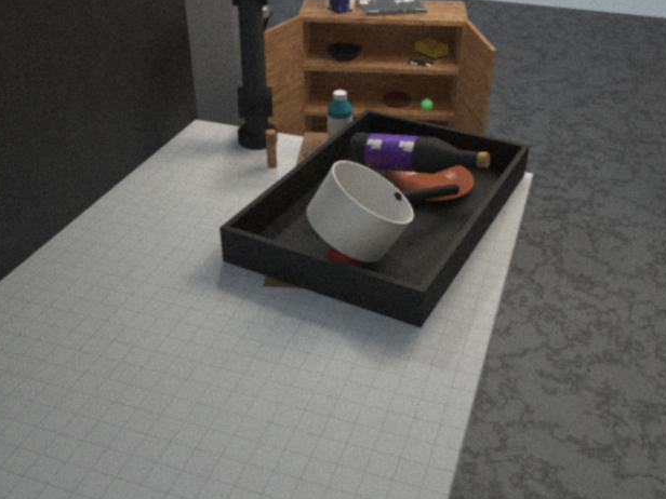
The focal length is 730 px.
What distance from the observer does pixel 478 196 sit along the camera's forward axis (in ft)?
5.148

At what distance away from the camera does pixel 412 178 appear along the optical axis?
5.324ft

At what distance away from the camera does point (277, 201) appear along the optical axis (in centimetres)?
147.2

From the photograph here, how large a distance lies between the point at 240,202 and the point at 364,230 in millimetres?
401

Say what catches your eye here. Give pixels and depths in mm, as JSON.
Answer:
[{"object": "pot", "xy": [356, 221], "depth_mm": 1241}, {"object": "bottle", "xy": [410, 153], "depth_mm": 1523}, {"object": "cylinder", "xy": [271, 148], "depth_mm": 1649}]

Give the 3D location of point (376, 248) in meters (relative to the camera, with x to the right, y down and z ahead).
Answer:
(0.077, -0.001, 1.282)

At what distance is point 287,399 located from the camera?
108.7cm

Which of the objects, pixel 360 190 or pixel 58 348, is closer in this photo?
pixel 58 348

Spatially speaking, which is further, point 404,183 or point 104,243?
point 404,183

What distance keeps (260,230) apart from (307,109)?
131.4 cm

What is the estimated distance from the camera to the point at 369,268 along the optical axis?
1.351 m

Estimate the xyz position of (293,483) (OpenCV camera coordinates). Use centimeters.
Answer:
(-5.2, 30.7, 96.3)

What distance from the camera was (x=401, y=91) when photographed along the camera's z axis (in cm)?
281.3

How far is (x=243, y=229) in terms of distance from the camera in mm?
1385

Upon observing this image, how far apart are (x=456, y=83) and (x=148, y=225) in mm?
1461

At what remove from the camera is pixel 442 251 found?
4.585 ft

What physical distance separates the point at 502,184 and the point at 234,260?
55.4 cm

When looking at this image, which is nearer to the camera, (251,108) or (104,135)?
(104,135)
